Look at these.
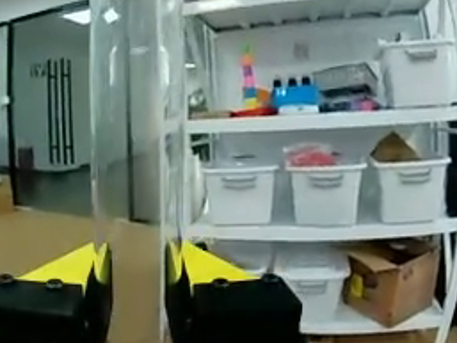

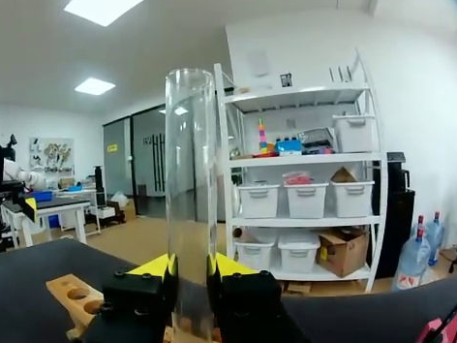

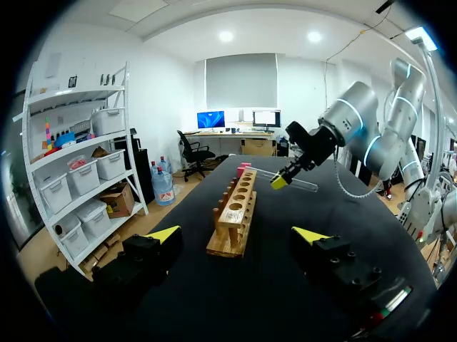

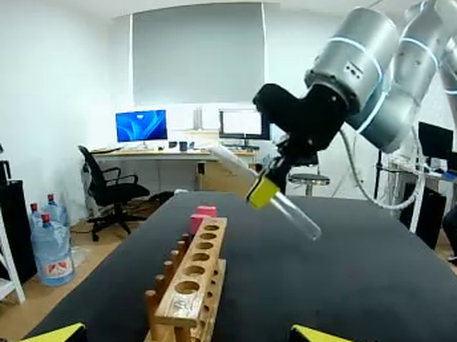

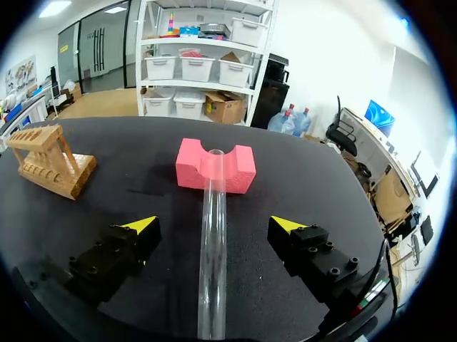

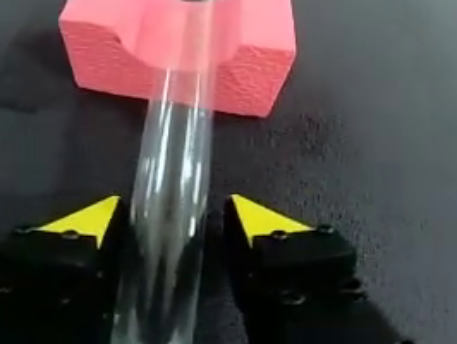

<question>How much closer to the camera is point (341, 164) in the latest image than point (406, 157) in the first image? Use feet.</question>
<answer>4.4 feet</answer>
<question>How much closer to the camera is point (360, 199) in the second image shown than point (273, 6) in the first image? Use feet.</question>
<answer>0.9 feet</answer>
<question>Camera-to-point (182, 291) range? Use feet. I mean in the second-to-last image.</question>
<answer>0.3 feet</answer>
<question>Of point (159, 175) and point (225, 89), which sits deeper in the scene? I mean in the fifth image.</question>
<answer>point (225, 89)</answer>
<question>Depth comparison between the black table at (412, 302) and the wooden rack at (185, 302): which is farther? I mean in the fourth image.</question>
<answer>the black table</answer>
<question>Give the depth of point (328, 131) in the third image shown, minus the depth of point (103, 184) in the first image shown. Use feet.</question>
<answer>0.6 feet</answer>
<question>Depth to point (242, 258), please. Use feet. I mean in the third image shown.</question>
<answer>0.8 feet</answer>
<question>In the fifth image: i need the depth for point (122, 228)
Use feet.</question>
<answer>0.2 feet</answer>
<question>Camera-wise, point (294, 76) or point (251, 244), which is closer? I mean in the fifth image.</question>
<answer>point (251, 244)</answer>
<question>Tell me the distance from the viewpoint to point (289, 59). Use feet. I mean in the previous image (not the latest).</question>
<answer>4.5 feet</answer>
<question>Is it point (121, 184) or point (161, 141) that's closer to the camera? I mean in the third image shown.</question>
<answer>point (121, 184)</answer>
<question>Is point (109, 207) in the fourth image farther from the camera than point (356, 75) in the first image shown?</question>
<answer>yes</answer>
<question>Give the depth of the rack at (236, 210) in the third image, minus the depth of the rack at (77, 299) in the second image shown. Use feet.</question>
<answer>0.4 feet</answer>
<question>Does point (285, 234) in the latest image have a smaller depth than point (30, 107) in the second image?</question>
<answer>yes</answer>
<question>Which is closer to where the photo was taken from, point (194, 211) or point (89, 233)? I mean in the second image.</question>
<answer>point (194, 211)</answer>
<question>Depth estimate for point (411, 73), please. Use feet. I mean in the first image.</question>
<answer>3.9 feet</answer>
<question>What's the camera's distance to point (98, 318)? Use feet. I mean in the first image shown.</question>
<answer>0.3 feet</answer>
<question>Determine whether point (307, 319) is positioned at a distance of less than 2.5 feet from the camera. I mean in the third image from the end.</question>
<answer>yes</answer>
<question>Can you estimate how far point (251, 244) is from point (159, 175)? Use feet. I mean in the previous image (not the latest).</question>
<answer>0.4 feet</answer>
